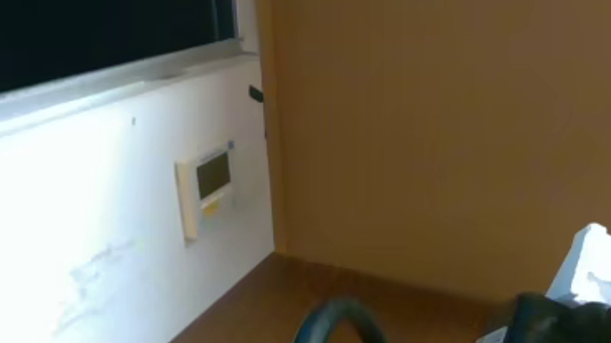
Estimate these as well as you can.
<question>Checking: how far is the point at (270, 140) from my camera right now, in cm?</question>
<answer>97.0 centimeters.</answer>
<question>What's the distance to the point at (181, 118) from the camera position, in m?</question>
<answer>0.761 meters.</answer>
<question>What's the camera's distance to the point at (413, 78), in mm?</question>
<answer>805 millimeters.</answer>
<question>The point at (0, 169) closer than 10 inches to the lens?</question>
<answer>No.</answer>
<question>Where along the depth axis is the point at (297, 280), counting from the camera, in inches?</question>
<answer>37.0 inches.</answer>
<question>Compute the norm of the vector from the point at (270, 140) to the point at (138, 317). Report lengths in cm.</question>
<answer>38.9 centimeters.</answer>
